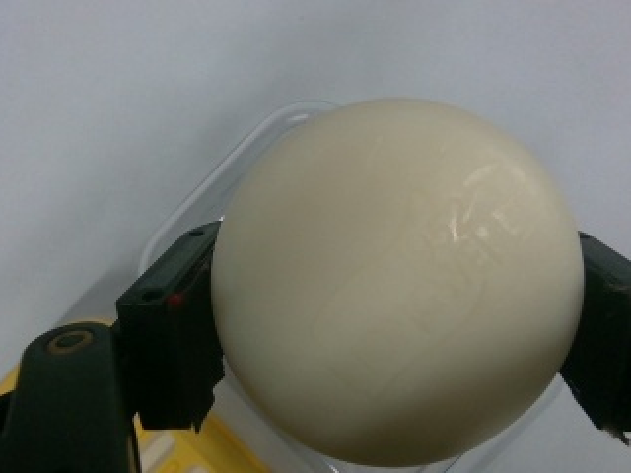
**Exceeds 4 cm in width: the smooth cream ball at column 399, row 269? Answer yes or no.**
yes

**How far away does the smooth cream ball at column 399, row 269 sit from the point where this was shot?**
Maybe 69 mm.

